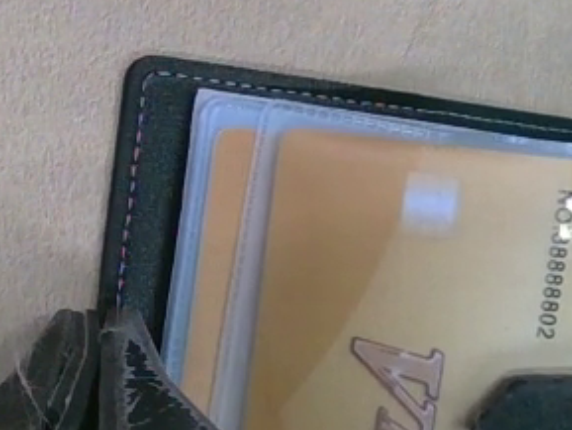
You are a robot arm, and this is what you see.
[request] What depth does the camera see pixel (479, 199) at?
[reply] 16.7 centimeters, roughly.
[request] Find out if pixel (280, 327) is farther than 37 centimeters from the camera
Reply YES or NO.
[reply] NO
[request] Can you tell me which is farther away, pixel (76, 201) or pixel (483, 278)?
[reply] Pixel (483, 278), I'd say.
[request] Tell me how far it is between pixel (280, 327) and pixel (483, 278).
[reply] roughly 4.0 centimeters
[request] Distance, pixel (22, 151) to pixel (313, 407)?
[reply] ~7.2 centimeters
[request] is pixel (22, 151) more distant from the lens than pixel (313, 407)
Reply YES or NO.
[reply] NO
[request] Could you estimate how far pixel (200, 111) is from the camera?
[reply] It's about 14.9 centimeters away.
